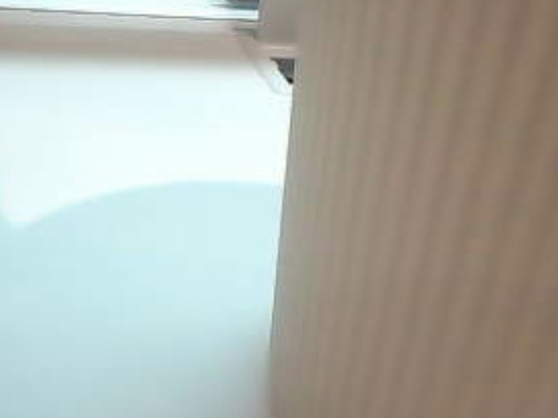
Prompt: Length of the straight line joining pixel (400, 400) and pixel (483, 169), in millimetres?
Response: ~82 mm

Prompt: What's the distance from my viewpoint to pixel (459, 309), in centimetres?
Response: ~24.4 cm

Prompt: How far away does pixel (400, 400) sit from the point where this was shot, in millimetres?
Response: ~271 mm

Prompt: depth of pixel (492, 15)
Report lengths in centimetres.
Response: ~20.7 cm

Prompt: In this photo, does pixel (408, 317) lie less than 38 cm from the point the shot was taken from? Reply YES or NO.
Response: YES

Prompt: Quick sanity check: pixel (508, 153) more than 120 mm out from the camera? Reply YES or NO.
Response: YES

